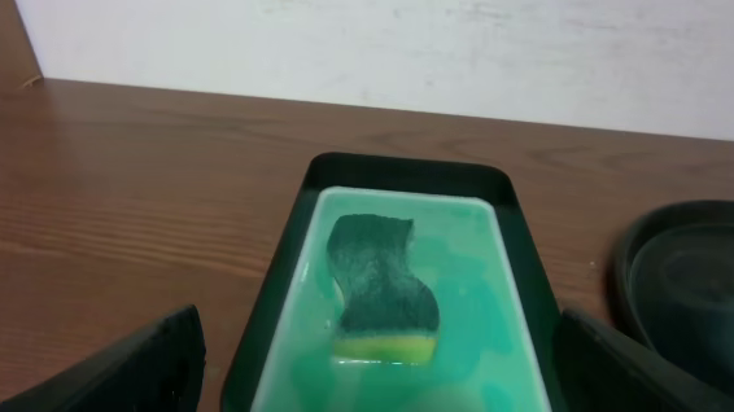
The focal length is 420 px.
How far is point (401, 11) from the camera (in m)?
0.54
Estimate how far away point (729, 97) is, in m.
0.56
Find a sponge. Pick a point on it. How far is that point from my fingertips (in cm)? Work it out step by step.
Where the fingertips would meet: pixel (375, 328), depth ≈ 9.5 cm
Sponge: pixel (389, 323), depth ≈ 25.5 cm
Ahead = object depth − fingertip depth = 25.5 − 9.5 = 16.0 cm
Right of the fingertips ≈ 0.7 cm
Down from the fingertips ≈ 5.3 cm
Total distance = √(ahead² + right² + down²) = √(16.0² + 0.7² + 5.3²) = 16.9 cm
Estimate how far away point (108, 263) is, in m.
0.32
